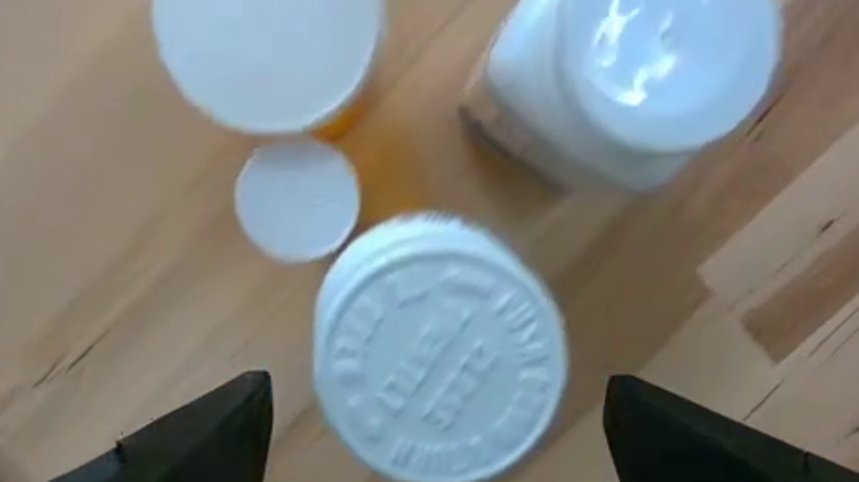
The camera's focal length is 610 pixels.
If your eyes travel down the frame, which of the small white cap at pixel <294, 195> or the white-capped bottle at pixel <437, 372> is the final one they meet?
=> the white-capped bottle
To slide the small white cap at pixel <294, 195> away from the white-capped bottle at pixel <437, 372>, which way do I push it, left or right, from the camera's view?
=> left
If objects in the photo were listed from top to bottom, which of the white bottle at pixel <645, 60> or the white-capped bottle at pixel <437, 372> would come later?
=> the white-capped bottle
If a sheet were pulled sideways across the picture so it covered the white bottle at pixel <645, 60> before the white-capped bottle at pixel <437, 372>, which side would it come from, left or right?
=> right
Is the white bottle at pixel <645, 60> neither left of the centre nor in the exact middle of the photo?
=> yes
Which is nearer to bumping into the bottom border of the picture: the white bottle at pixel <645, 60> or the small white cap at pixel <294, 195>?
=> the small white cap
